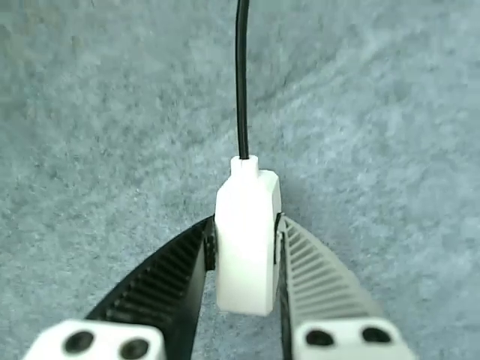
Q1. will need to grip the white plug, how wide is it
A1. 2.2 cm

Q2. Measure longest side of the white plug.
A) 3.2 cm
B) 21.7 cm
C) 11.5 cm
D) 6.1 cm
A2. D) 6.1 cm

Q3. Estimate the camera's range to the white plug.
A) 6.9 cm
B) 12.6 cm
A3. B) 12.6 cm

